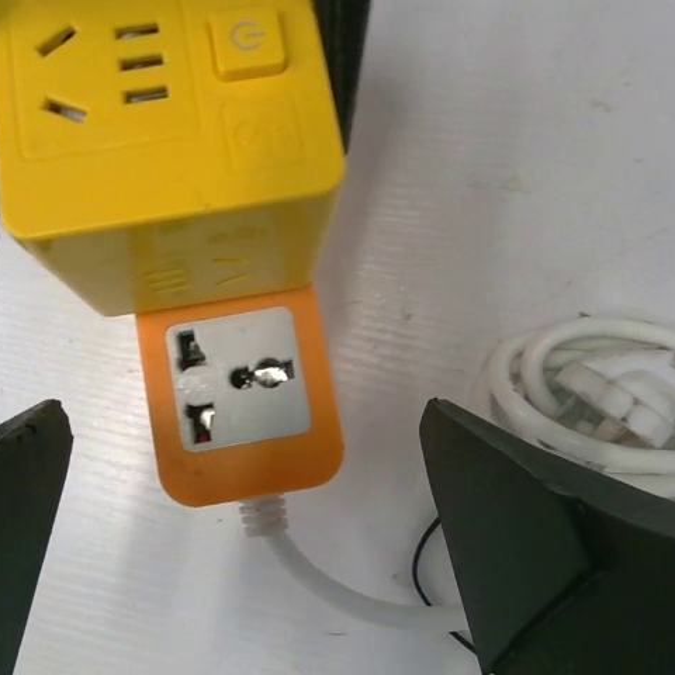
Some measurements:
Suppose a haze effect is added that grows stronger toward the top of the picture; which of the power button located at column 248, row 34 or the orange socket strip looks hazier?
the power button
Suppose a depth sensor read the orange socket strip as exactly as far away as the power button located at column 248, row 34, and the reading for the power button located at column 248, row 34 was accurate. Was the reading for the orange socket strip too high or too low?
too low
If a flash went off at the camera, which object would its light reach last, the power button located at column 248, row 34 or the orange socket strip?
the orange socket strip
